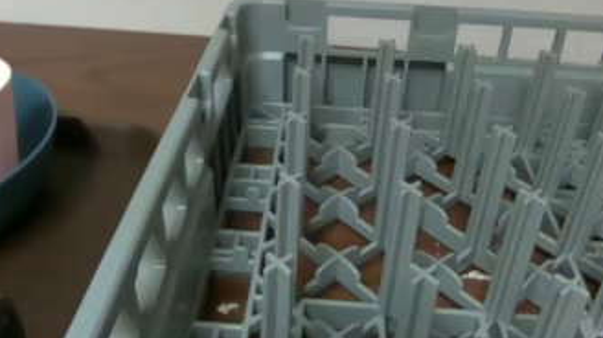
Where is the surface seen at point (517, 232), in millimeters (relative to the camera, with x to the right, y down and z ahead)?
(99, 29, 274)

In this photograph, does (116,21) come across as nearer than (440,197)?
No

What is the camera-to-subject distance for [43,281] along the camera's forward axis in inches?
12.88

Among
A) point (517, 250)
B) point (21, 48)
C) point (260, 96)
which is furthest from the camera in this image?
point (21, 48)

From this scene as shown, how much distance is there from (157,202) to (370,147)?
8.52 inches

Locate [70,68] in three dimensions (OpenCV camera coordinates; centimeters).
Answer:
(-21.3, -9.3, 54.4)

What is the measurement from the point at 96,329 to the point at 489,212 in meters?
0.223

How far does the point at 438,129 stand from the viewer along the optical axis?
1.465ft

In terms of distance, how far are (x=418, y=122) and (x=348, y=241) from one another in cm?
13.5

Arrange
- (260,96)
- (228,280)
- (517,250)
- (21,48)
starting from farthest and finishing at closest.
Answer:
(21,48) > (260,96) > (228,280) > (517,250)

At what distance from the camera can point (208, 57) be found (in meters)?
0.339

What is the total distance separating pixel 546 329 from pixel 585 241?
0.122 metres

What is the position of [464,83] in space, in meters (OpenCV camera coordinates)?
(0.115, -0.061, 0.419)

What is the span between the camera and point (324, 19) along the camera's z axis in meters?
0.422

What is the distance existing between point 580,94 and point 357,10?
0.523ft

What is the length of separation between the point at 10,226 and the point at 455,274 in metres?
0.261

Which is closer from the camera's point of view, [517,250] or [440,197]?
[517,250]

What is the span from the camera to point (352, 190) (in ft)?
1.245

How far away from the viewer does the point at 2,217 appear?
33.7 centimetres

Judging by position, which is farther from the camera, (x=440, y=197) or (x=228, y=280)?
(x=440, y=197)

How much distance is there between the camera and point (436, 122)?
444mm

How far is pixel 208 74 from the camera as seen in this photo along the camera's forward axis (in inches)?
12.63

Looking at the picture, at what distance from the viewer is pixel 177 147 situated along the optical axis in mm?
265
